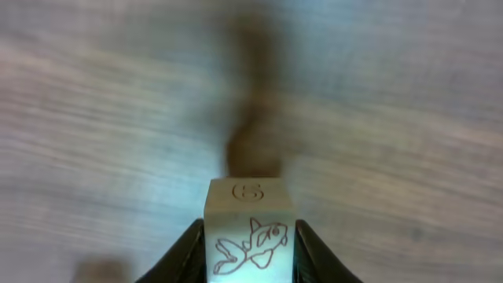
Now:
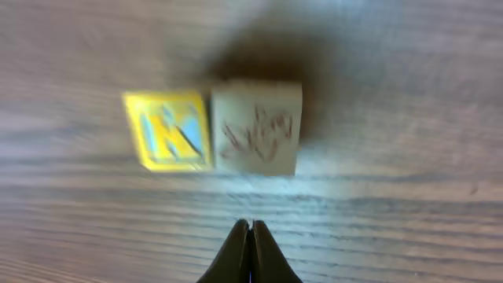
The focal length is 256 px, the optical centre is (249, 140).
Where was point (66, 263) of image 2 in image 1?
out of view
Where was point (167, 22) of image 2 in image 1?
[68, 249]
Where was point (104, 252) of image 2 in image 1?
out of view
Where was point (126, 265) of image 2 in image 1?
out of view
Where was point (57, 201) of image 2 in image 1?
out of view
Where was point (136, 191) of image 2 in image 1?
out of view
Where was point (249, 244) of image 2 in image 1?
on the gripper
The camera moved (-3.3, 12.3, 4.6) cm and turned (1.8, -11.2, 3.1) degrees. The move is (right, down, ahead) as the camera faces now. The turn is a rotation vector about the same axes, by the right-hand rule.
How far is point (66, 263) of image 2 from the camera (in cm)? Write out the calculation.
Match in image 1: out of view, so can't triangulate
Depth by eye ≈ 18.3 cm
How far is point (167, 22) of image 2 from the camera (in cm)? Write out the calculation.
Match in image 1: (68, 249)
Lens distortion: small
With the camera's turn undone = (68, 249) rotated by (-1.8, 11.2, -3.1) degrees = (138, 254)
Disparity in y = 254 - 22 = 232 px
Pixels from centre = 254 - 140 = 114 px
Depth = (focal length * move down - pixels from centre * move ahead) / disparity = (256 * 12.3 - 114 * 4.6) / 232 = (3148.8 - 524.4) / 232 = 2624.4 / 232 = 11.3 cm
